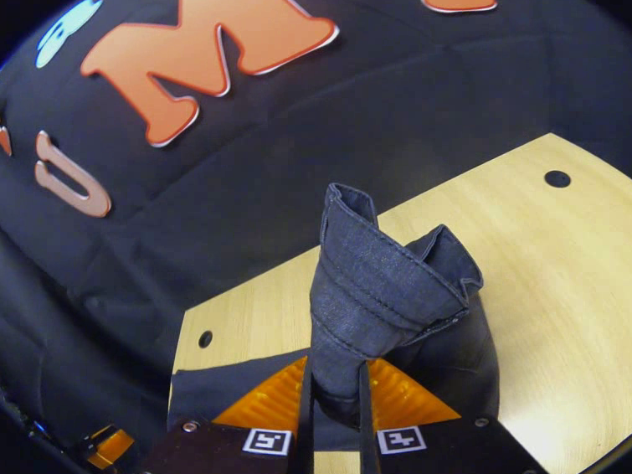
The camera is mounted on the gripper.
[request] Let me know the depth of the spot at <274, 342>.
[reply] 18.6 in
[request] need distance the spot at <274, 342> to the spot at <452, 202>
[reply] 17.9 in
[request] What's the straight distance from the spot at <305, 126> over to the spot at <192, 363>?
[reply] 25.5 in
